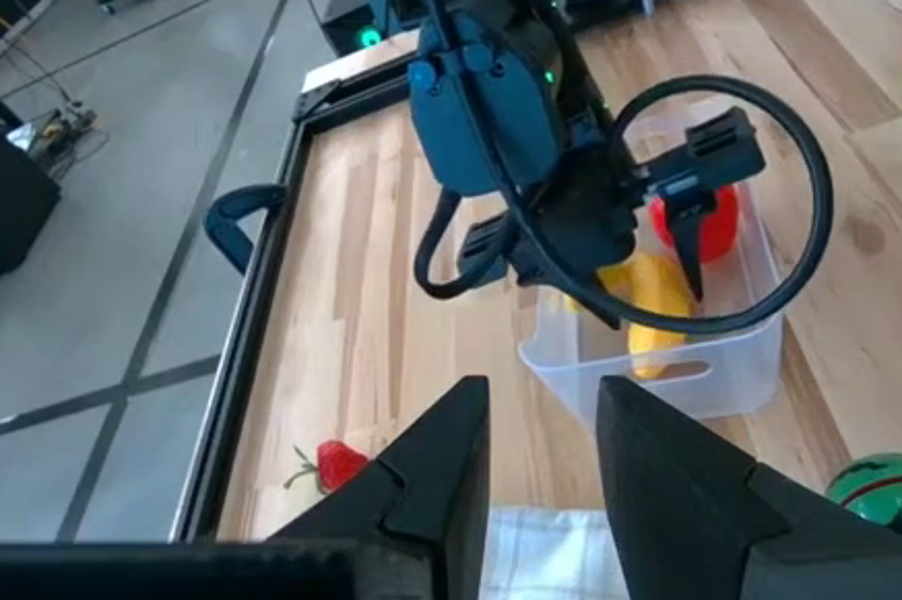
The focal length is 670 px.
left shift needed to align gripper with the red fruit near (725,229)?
no

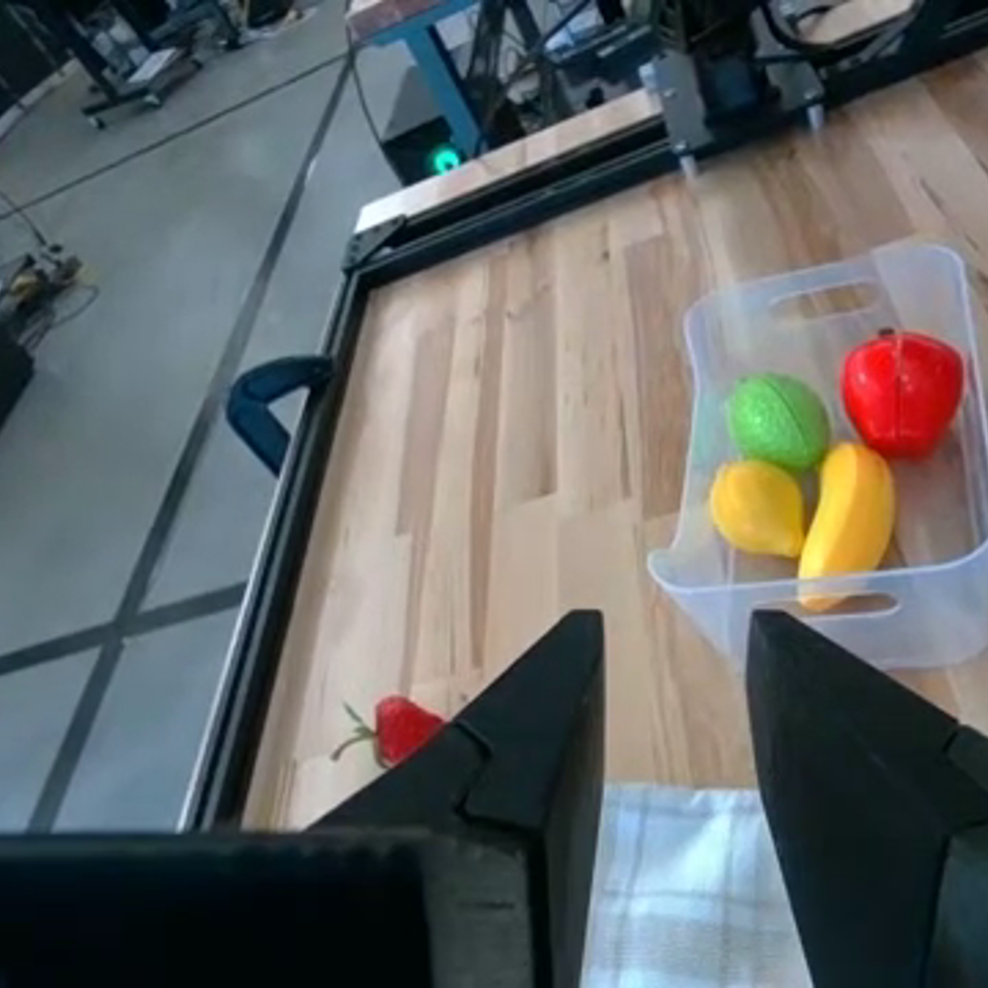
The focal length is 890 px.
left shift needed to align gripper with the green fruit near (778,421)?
no

